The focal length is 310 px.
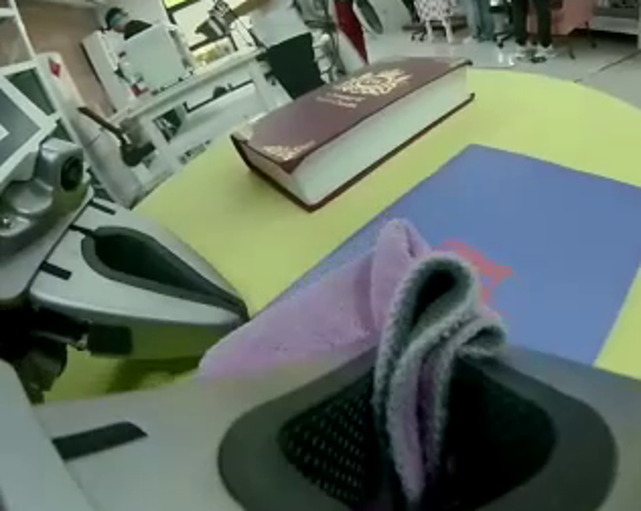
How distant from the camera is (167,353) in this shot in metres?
0.157

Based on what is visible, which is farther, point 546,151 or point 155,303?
point 546,151

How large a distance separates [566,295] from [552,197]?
70 millimetres

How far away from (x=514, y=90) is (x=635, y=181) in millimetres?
197

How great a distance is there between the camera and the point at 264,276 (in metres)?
0.217

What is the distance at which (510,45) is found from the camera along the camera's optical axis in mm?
2416

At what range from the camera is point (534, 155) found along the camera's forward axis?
0.179 meters

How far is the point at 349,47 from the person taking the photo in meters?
1.411

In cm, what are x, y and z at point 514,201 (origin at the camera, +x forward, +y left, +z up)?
(15.8, -11.6, 2.9)

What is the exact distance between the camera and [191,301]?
0.545ft

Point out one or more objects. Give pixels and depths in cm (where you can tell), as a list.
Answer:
- blue book [550,230]: 13.4 cm
- cloth [422,307]

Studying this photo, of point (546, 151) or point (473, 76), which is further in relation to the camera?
point (473, 76)

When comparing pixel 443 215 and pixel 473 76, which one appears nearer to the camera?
pixel 443 215

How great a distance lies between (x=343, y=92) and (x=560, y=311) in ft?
0.923

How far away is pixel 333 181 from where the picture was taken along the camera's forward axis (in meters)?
0.242

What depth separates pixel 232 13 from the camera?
3.971 ft

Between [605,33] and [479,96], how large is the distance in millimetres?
4011

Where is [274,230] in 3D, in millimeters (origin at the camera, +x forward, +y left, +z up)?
(249, 36, 19)
